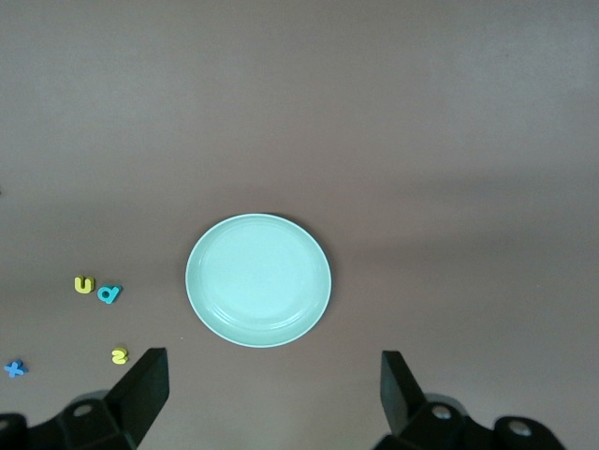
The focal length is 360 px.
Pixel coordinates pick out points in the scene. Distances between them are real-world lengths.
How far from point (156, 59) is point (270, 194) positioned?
0.216 m

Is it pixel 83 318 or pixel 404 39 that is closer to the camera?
pixel 404 39

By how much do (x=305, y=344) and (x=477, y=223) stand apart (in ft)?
0.988

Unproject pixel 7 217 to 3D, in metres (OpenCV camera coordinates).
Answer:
(-0.410, -0.013, 0.499)

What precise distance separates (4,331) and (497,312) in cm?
74.2

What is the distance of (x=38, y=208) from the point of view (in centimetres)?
49.5

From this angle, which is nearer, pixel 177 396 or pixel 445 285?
pixel 445 285

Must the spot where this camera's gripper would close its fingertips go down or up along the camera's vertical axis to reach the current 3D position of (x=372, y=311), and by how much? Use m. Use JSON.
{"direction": "down", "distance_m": 0.064}

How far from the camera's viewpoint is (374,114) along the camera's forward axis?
17.82 inches

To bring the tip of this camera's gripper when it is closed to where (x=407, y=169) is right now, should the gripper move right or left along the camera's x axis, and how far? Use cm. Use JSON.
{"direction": "right", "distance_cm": 14.8}

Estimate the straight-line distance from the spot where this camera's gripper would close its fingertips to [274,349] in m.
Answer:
0.407

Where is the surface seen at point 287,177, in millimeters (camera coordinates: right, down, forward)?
(-18, -64, 477)

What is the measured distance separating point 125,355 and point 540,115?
2.201 ft

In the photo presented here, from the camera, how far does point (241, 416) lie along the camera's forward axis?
587mm

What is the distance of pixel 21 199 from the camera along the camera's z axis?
0.492 metres

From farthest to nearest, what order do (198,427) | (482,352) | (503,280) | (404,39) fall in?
1. (198,427)
2. (482,352)
3. (503,280)
4. (404,39)

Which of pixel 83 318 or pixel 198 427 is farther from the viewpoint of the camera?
pixel 198 427

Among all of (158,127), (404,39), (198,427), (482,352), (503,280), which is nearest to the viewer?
(404,39)

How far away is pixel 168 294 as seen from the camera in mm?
528

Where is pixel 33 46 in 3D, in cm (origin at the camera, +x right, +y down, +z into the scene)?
(-32.8, -21.9, 43.8)

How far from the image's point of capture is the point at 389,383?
133 millimetres

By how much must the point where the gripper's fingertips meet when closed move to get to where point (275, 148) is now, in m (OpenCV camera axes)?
(-0.023, -0.160, 0.303)

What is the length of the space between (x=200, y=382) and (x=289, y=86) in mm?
459

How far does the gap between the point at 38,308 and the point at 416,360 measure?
0.575 meters

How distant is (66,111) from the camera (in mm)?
458

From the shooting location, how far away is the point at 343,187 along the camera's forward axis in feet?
1.570

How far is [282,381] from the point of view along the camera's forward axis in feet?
1.857
